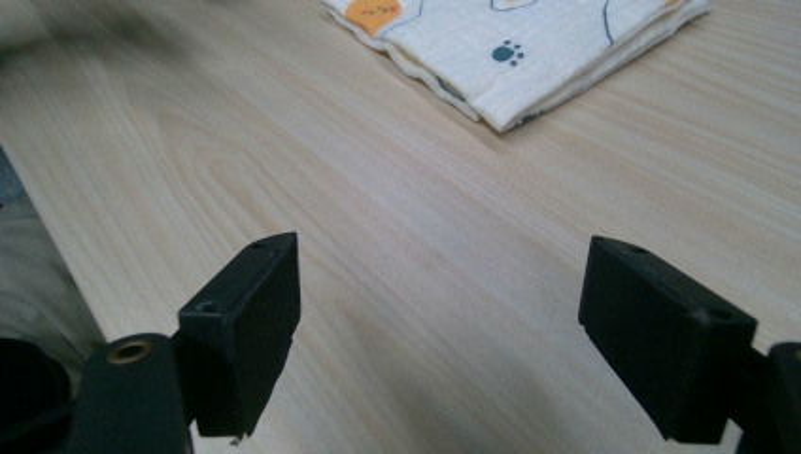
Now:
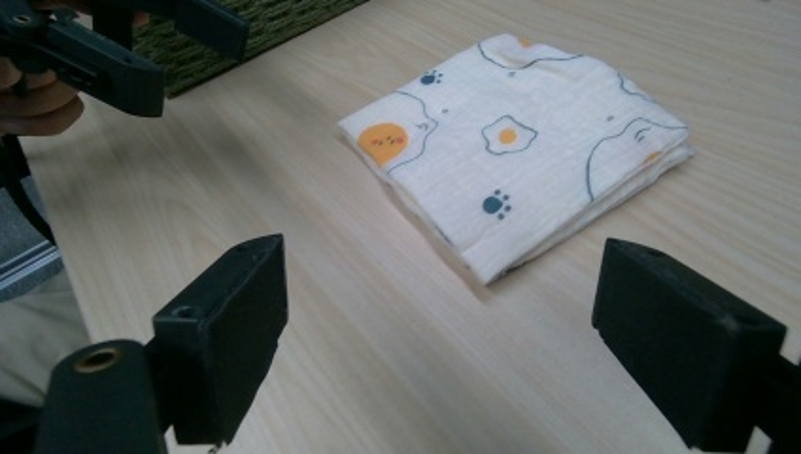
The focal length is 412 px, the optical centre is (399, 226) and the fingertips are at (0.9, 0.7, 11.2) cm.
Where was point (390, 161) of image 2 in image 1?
[383, 26]
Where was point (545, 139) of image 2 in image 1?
out of view
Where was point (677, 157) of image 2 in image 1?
[696, 8]
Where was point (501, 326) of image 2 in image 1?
[520, 173]
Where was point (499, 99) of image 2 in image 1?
out of view
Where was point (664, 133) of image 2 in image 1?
out of view
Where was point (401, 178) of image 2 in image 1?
[398, 37]
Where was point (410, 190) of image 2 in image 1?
[410, 46]
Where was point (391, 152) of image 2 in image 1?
[384, 19]
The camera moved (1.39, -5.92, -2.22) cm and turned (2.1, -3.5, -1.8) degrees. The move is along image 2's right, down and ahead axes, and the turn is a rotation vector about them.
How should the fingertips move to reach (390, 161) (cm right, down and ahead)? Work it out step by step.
In image 1: (383, 26)
Lens distortion: small
Corrected for the turn = (383, 26) rotated by (-2.1, 3.5, 1.8) degrees = (414, 44)
Shift in y = 44 − 161 = -117 px
Pixels from centre = 44 − 226 = -182 px
Depth = (focal length × move down − pixels from centre × move ahead) ÷ shift = (412 × (-5.92) − (-182) × (-2.22)) ÷ (-117) = (-2439.04 − 404.04) ÷ (-117) = -2843.08 ÷ (-117) = 24.3 cm
Right of the camera = (x − centre x) × depth ÷ focal length = (390 − 399) × 24.3 ÷ 412 = -0.5 cm
Down from the camera = (y − centre y) × depth ÷ focal length = (161 − 226) × 24.3 ÷ 412 = -3.8 cm
From the fingertips = (right, down, depth) − fingertips = (-0.5, -3.8, 24.3) − (0.9, 0.7, 11.2) = (-1.4, -4.5, 13.1) cm
If I closed now, would that point be between the fingertips? no
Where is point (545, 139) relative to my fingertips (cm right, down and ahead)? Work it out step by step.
In image 1: out of view, so can't triangulate
Depth ≈ 22.8 cm
Right of the camera = (x − centre x) × depth ÷ focal length = (545 − 399) × 22.8 ÷ 412 = 8.1 cm
Down from the camera = (y − centre y) × depth ÷ focal length = (139 − 226) × 22.8 ÷ 412 = -4.8 cm
From the fingertips = (right, down, depth) − fingertips = (8.1, -4.8, 22.8) − (0.9, 0.7, 11.2) = (7.2, -5.5, 11.6) cm
If I closed now, would that point be between the fingertips? no
